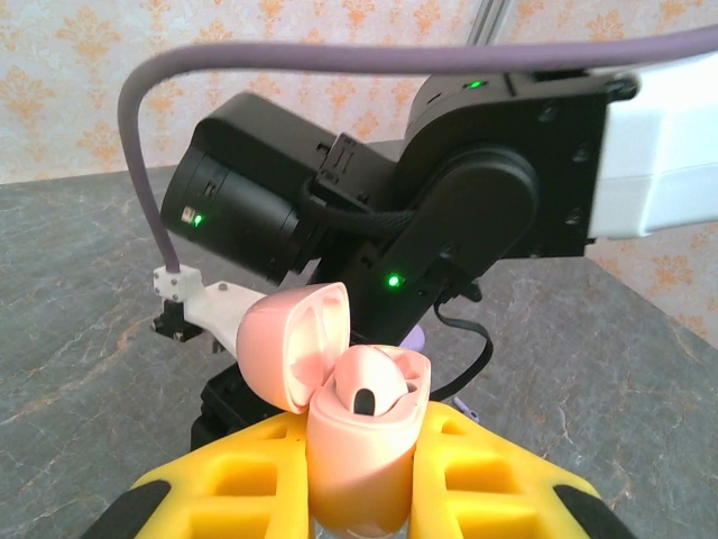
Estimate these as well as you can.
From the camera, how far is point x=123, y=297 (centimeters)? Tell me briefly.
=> Somewhere near 42.3 cm.
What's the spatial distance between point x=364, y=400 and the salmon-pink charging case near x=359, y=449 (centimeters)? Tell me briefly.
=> 0.8 cm or so.
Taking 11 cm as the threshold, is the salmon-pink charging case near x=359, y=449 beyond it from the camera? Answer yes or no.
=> no
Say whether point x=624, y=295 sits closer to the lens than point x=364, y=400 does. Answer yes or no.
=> no
